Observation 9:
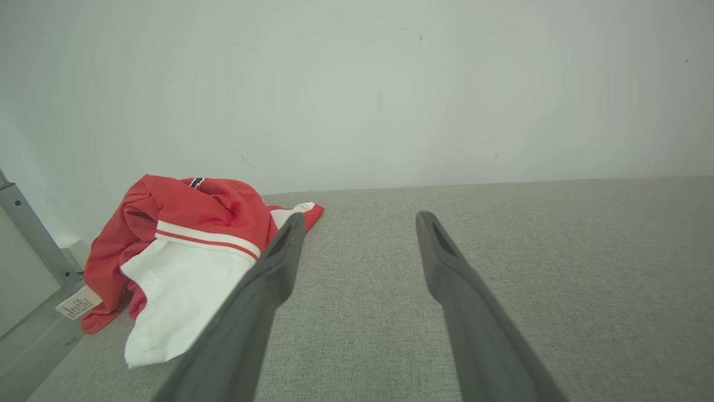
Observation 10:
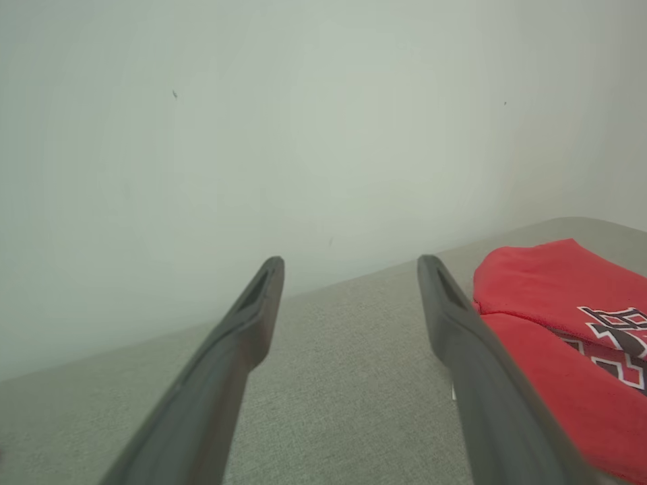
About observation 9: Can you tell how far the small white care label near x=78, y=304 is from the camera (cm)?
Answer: 25.8
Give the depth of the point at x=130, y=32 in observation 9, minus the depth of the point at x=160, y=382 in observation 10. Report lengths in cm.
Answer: 22.6
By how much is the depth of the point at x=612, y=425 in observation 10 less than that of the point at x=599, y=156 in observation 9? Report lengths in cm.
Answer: 42.8
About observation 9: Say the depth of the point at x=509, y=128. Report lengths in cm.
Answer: 57.8
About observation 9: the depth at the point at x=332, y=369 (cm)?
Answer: 20.2
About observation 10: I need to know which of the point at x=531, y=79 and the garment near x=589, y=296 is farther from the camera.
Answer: point at x=531, y=79
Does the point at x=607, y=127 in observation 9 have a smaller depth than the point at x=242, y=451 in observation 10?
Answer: no
